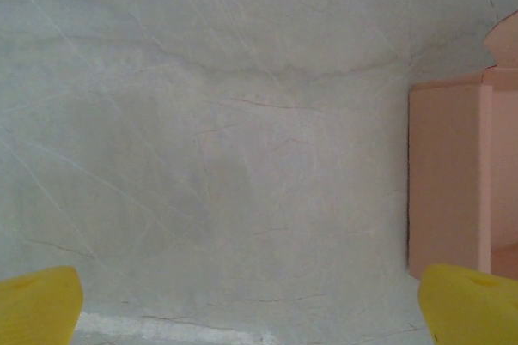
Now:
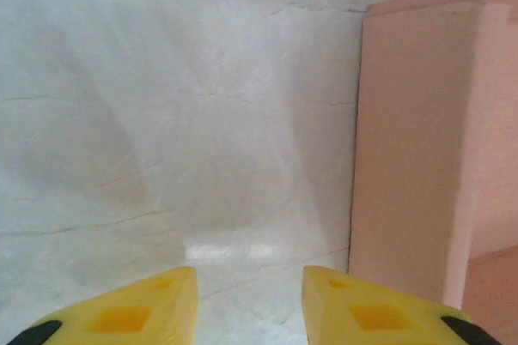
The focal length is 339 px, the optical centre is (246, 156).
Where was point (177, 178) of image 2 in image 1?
[332, 276]
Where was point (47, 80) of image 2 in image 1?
[291, 221]
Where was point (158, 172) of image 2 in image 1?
[325, 271]
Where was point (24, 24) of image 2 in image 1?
[290, 196]
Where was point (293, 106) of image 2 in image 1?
[391, 241]
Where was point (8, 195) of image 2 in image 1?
[259, 277]
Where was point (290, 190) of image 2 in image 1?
[384, 288]
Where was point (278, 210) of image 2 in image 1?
[376, 300]
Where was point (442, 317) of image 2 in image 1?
on the gripper
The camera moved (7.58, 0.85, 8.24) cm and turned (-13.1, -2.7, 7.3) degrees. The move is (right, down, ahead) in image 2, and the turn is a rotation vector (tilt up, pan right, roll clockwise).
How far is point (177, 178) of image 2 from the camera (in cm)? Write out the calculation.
Same point in image 1: (332, 276)
Lens distortion: small
Corrected for the turn = (332, 276) rotated by (13.1, 2.7, -7.3) degrees = (354, 183)
Disparity in x = 354 - 177 = 177 px
Pixels from centre = 354 - 246 = 108 px
Depth = (focal length × move right - pixels from centre × move ahead) / disparity = (339 × 7.58 - 108 × 8.24) / 177 = (2569.62 - 889.92) / 177 = 1679.7 / 177 = 9.5 cm
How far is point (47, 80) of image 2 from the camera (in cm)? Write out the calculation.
Same point in image 1: (291, 221)
Lens distortion: small
Corrected for the turn = (291, 221) rotated by (13.1, 2.7, -7.3) degrees = (310, 136)
Disparity in x = 310 - 47 = 263 px
Pixels from centre = 310 - 246 = 64 px
Depth = (focal length × move right - pixels from centre × move ahead) / disparity = (339 × 7.58 - 64 × 8.24) / 263 = (2569.62 - 527.36) / 263 = 2042.26 / 263 = 7.8 cm
